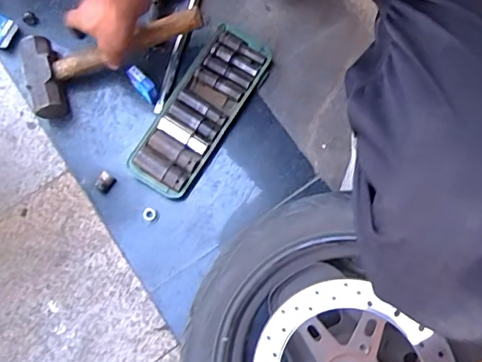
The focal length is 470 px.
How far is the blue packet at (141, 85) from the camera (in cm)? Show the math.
Opposite edges: (127, 69), (157, 99)
Actual size parallel to the image plane ≈ 6.2 cm
Apparent size = √((157 - 127)² + (99 - 69)²) = 42 px
Distance from the camera = focal length × actual size / apparent size = 470 × 6.2 / 42 = 69.4 cm
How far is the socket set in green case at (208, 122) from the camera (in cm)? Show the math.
Opposite edges: (248, 38), (149, 187)
Actual size parallel to the image plane ≈ 26.9 cm
Apparent size = √((248 - 149)² + (187 - 38)²) = 179 px
Distance from the camera = focal length × actual size / apparent size = 470 × 26.9 / 179 = 70.6 cm
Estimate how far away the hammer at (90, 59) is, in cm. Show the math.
Opposite edges: (20, 56), (202, 26)
Actual size parallel to the image plane ≈ 27.1 cm
Apparent size = √((202 - 20)² + (56 - 26)²) = 184 px
Distance from the camera = focal length × actual size / apparent size = 470 × 27.1 / 184 = 69.2 cm
